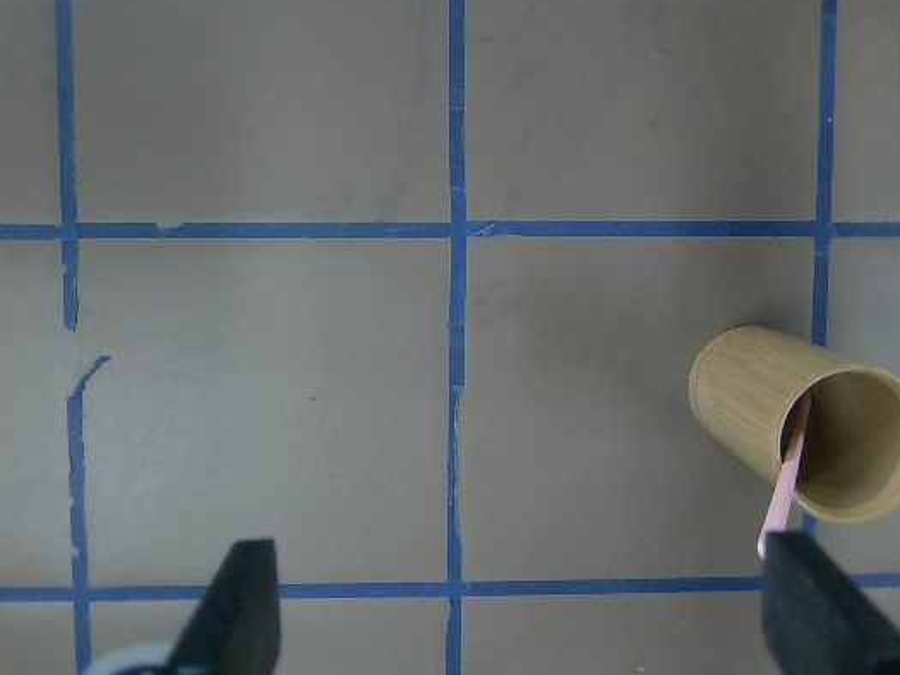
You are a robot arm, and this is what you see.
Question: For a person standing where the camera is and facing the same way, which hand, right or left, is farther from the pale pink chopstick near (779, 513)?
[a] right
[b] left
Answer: b

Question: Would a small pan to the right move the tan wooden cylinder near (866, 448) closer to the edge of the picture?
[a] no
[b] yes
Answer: a

